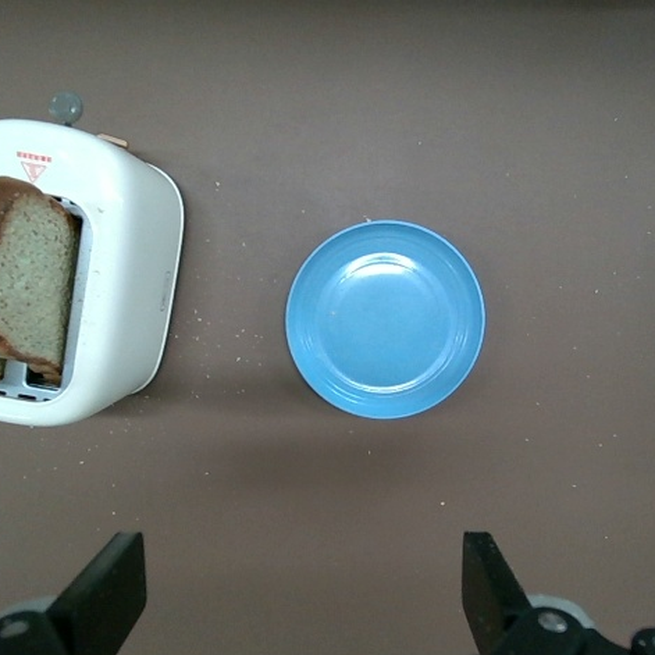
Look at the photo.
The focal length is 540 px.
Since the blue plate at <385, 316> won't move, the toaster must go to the right in the image to meet it.
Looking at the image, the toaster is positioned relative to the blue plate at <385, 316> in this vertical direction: up.
